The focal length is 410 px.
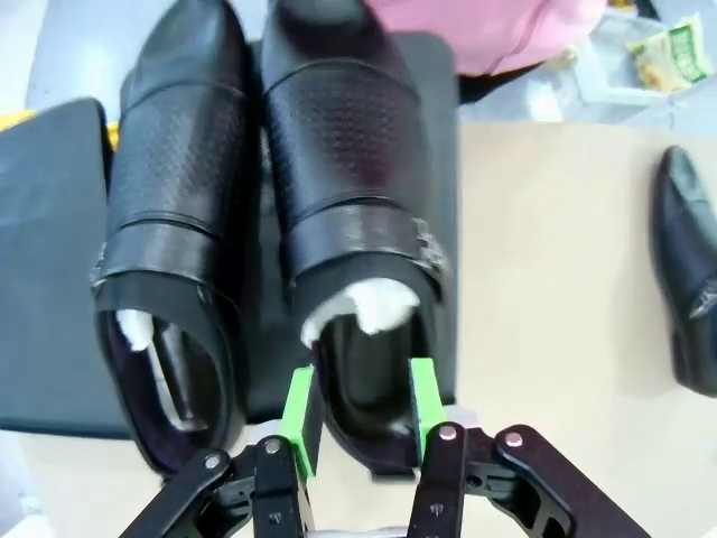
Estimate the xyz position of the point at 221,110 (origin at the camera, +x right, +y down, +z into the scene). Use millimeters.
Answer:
(-68, -80, 179)

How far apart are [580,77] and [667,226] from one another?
4.255ft

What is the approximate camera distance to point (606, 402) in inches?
13.77

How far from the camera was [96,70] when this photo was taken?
45.79 inches

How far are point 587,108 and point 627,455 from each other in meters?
1.434

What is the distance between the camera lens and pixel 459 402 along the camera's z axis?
1.123ft

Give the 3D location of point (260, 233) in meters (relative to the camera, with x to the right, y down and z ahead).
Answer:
(-0.061, -0.026, 0.243)

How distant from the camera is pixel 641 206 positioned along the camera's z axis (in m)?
0.351

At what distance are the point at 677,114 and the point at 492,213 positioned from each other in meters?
1.770

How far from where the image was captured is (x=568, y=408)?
1.140 ft

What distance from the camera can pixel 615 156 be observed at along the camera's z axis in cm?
34.9

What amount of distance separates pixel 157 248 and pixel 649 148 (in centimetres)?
46.5

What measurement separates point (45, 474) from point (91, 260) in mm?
309

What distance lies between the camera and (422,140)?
0.617 ft

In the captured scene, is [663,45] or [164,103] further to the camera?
[663,45]

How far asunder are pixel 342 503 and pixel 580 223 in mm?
346

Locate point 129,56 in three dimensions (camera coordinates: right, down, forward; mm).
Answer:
(-847, -802, 1169)

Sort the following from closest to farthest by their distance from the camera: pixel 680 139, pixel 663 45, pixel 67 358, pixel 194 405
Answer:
pixel 194 405 < pixel 67 358 < pixel 680 139 < pixel 663 45

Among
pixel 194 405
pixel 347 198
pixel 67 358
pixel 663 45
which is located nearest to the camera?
pixel 347 198

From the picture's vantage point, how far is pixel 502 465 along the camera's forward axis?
0.304ft

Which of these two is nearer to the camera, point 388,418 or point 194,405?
point 388,418

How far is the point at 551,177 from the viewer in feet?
1.132

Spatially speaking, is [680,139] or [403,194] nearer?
[403,194]
